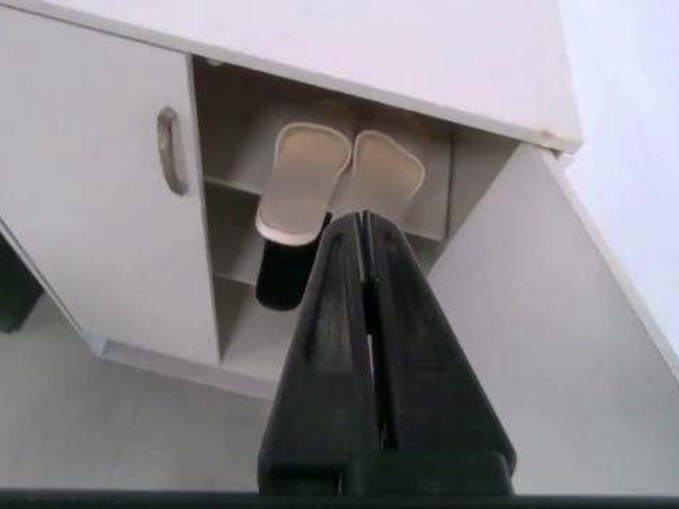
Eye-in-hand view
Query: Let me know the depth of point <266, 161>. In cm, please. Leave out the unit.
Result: 55.0
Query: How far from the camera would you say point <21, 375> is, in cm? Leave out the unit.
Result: 98.4
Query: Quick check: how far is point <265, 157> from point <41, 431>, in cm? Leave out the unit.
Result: 81.2
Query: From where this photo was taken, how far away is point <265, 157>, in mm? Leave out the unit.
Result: 551
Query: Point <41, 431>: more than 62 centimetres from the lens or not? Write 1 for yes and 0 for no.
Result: 1
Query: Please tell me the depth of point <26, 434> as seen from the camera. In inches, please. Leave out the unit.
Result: 36.6
